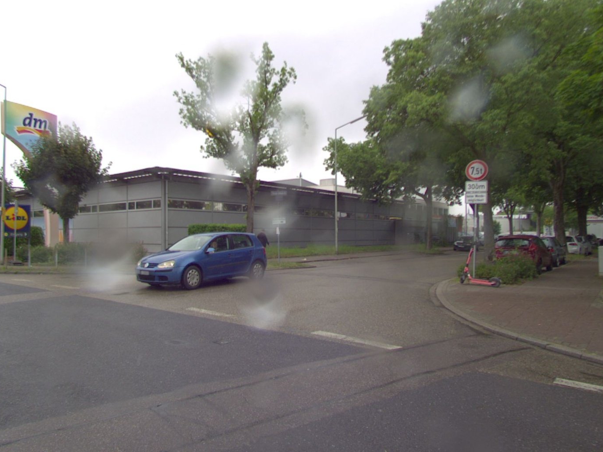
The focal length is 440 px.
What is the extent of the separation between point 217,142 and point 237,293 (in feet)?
31.8

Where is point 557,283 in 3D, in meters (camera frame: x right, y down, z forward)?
(6.90, 1.52, 12.62)

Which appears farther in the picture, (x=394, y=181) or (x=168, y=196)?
(x=394, y=181)

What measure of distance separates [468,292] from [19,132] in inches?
925

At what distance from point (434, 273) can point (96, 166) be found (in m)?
17.1

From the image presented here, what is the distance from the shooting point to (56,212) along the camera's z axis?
69.8ft

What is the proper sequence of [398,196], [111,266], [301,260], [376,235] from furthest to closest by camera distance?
[376,235] > [398,196] > [301,260] > [111,266]

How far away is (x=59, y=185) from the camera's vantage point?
20382 millimetres

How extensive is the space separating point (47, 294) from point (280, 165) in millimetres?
14474

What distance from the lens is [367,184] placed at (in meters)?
33.5

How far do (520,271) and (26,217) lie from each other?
23740 millimetres

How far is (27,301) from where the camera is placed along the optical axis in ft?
28.4

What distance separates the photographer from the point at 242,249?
12599mm

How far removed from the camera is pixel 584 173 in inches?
1354

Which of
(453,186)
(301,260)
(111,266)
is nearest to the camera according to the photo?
(111,266)

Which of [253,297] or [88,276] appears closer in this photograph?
[253,297]

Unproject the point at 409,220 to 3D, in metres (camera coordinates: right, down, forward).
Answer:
(11.72, -0.54, 49.56)

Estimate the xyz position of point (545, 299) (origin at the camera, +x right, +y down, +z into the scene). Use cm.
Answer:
(523, 155, 1003)

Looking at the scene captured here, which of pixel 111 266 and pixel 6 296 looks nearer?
pixel 6 296

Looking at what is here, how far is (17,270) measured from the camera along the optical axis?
1643 centimetres

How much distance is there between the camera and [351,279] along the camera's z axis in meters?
13.6

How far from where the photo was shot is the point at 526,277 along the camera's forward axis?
46.1 ft

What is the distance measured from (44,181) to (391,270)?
55.1 ft
